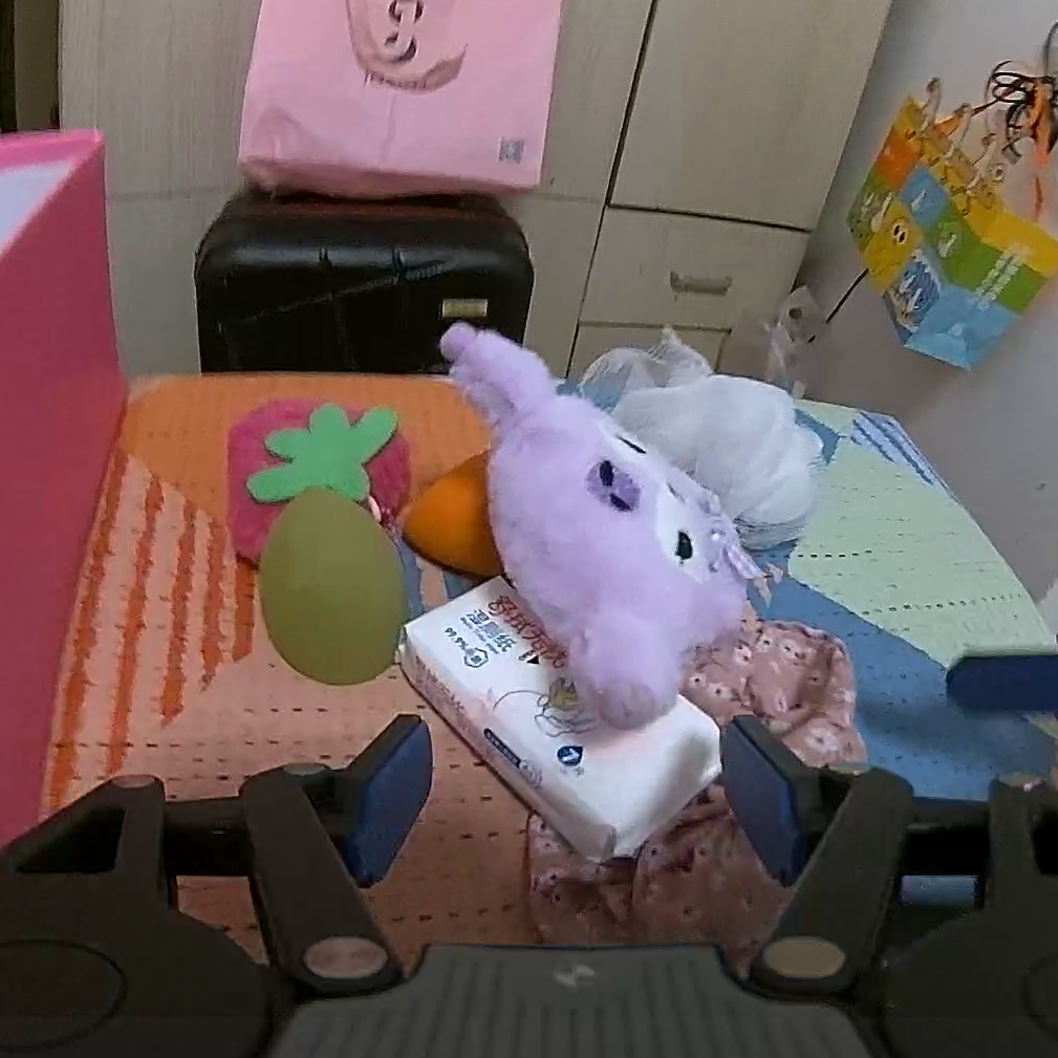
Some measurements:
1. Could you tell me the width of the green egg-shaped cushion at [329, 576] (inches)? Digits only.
1.5
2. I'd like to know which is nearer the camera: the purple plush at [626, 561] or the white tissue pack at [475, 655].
purple plush
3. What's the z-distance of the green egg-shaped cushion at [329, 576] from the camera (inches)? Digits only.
7.4
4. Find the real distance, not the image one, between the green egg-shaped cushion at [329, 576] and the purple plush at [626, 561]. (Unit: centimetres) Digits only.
7.6
